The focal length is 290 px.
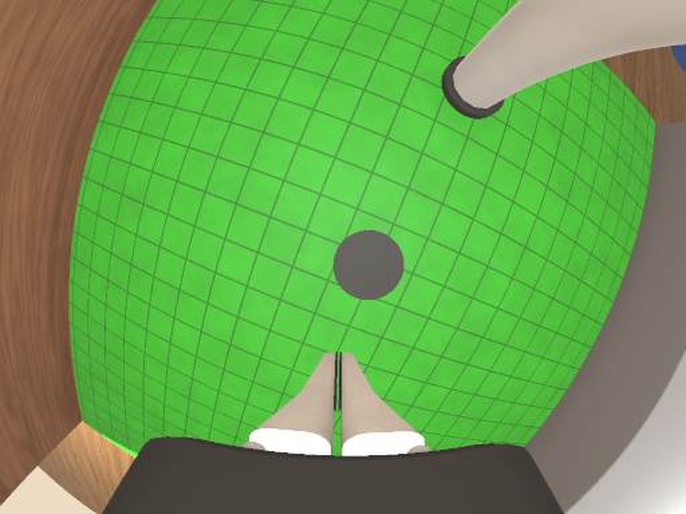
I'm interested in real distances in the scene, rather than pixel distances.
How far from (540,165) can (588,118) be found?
0.522 feet

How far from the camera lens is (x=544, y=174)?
34.5 cm

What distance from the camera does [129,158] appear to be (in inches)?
13.39

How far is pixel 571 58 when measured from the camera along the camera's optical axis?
0.398 ft

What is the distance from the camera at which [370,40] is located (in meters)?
0.313

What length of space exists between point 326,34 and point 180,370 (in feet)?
1.821

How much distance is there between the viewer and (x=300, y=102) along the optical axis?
331 mm

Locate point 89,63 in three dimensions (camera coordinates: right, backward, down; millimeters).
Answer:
(-387, -248, -295)

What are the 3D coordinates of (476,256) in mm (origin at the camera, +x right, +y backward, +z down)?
(182, -368, -1)

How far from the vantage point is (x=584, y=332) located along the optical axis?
0.395 m

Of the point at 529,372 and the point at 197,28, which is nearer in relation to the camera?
the point at 197,28

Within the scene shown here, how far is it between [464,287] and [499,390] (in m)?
0.214

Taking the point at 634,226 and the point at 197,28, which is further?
the point at 634,226

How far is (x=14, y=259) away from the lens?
236 millimetres

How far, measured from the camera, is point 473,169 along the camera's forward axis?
0.346 m

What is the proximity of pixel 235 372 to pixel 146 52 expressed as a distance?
534 millimetres

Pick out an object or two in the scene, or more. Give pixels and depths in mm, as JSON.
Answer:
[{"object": "coaster", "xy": [369, 265], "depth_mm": 366}]
